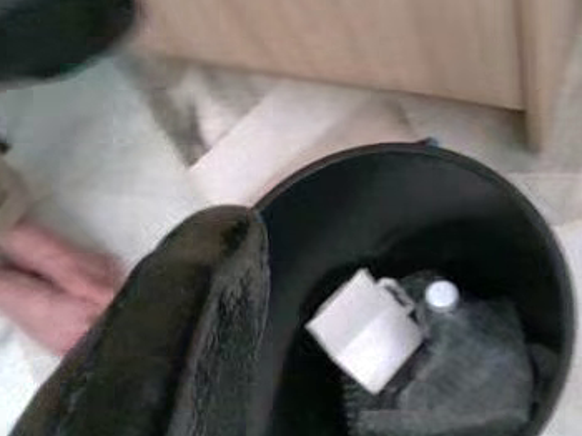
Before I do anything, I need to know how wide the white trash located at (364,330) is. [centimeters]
My estimate is 9.2 cm.
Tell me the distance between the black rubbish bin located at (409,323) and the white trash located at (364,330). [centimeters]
Around 4.2 cm.
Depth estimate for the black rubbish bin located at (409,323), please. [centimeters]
The black rubbish bin located at (409,323) sits about 62.8 cm away.
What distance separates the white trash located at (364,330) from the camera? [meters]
About 0.626 m.
